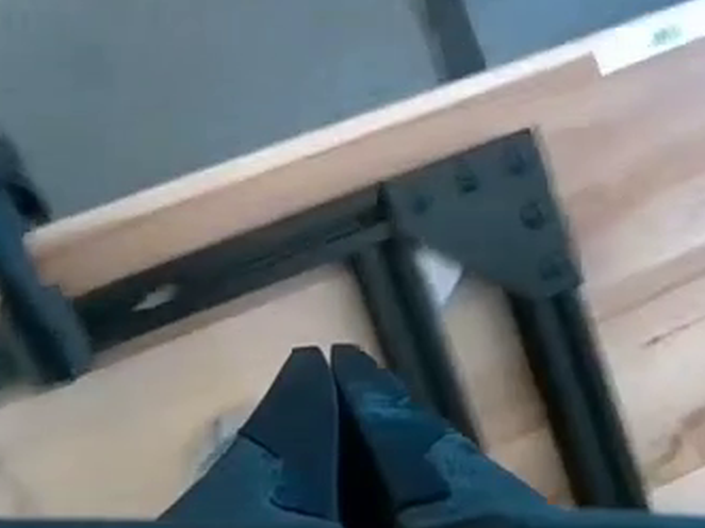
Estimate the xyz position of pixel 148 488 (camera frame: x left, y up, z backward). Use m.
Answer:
(0.073, -0.080, -0.240)

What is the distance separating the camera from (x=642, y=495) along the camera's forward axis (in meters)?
0.280

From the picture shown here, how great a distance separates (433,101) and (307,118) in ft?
2.763

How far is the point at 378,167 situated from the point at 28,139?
86.8cm

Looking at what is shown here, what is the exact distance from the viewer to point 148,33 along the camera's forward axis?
101.2cm

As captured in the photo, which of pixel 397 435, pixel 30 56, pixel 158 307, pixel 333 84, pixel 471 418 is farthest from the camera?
pixel 333 84

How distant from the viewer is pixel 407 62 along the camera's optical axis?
113.3cm

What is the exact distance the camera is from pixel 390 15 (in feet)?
3.684

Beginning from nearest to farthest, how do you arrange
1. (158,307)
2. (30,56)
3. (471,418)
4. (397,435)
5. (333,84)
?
(397,435)
(158,307)
(471,418)
(30,56)
(333,84)

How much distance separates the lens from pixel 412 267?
0.247 metres

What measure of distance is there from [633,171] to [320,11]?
88.9 centimetres

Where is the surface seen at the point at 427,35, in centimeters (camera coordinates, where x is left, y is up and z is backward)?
(-11.5, 36.9, -114.1)

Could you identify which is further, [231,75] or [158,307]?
[231,75]

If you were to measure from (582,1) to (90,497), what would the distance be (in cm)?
120.6

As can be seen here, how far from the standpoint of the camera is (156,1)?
3.329 ft

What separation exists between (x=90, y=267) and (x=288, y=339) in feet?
0.248

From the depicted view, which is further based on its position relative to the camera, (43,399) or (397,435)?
(43,399)

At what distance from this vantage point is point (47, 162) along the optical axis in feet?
3.188

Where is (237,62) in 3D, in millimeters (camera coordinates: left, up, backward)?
(179, 311, -1052)

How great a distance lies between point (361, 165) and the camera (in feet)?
0.846

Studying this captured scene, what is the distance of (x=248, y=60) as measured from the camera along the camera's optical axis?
1.057 m

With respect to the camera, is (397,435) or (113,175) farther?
(113,175)

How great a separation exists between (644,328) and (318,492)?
10.28 inches
